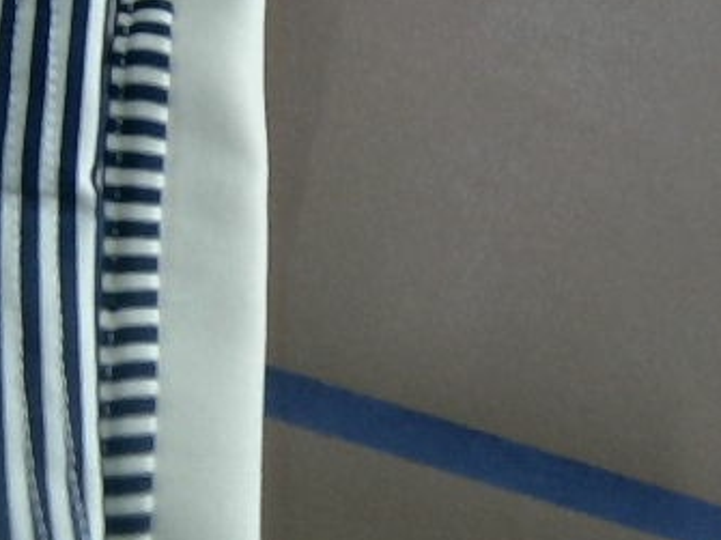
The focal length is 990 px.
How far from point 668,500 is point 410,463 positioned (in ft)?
0.186

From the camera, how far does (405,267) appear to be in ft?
0.698

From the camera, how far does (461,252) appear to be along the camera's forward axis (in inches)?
8.48

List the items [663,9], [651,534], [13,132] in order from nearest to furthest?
[13,132], [651,534], [663,9]

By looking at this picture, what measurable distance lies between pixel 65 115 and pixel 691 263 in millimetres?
137

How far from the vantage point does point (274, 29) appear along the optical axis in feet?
0.725

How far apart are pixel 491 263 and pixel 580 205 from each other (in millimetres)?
26

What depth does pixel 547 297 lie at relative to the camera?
21.6cm

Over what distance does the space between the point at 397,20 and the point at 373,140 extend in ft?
0.099

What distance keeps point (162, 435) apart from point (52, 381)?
22 mm

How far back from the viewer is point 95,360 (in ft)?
0.600

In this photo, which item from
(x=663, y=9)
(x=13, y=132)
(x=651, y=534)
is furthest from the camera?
(x=663, y=9)

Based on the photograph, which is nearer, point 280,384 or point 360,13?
point 280,384

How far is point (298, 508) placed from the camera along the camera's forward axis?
199 millimetres

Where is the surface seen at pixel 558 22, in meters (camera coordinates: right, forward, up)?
(0.047, 0.232, 0.059)

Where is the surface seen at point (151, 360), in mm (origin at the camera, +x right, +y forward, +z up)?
(-38, 190, -17)

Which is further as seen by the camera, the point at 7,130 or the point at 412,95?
the point at 412,95

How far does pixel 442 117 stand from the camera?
222 millimetres

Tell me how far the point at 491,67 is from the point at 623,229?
0.157ft

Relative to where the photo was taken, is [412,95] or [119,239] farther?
[412,95]

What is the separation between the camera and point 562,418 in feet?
0.690

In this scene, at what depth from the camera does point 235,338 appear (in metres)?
0.196

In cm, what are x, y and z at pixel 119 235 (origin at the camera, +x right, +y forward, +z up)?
(-4.5, 19.2, 0.7)
